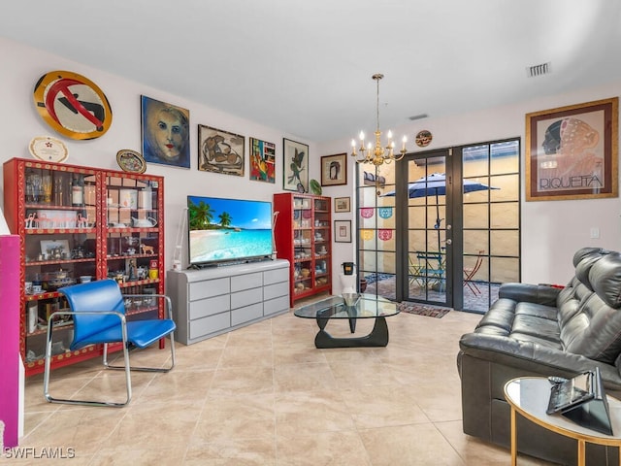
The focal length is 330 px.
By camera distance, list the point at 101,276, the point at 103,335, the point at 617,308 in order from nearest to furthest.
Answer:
the point at 617,308 → the point at 103,335 → the point at 101,276

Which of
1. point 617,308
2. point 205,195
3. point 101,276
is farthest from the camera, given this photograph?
point 205,195

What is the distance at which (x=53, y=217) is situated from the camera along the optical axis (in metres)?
2.70

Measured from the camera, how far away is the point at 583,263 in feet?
8.25

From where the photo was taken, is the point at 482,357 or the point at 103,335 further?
the point at 103,335

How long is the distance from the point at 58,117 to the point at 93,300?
1.65 meters

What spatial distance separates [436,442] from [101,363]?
283 cm

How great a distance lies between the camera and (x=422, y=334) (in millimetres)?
3613

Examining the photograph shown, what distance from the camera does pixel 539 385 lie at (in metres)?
1.47

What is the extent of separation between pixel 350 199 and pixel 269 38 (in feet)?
10.8

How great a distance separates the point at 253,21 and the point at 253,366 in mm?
2760

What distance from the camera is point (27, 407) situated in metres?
2.22

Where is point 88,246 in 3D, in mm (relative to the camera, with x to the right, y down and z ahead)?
(-1979, 117, 2906)

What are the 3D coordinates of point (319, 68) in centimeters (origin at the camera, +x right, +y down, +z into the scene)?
(9, -156, 310)

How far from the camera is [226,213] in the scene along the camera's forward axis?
13.3ft

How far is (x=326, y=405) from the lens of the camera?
2.22 metres

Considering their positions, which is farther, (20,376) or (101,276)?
(101,276)

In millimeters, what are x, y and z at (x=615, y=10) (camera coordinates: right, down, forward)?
(2122, -1548, 2264)

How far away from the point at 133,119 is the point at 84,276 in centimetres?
165

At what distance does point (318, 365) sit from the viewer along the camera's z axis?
2861 millimetres

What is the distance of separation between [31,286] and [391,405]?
2899 mm

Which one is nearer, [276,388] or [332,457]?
[332,457]

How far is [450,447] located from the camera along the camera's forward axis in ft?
5.88
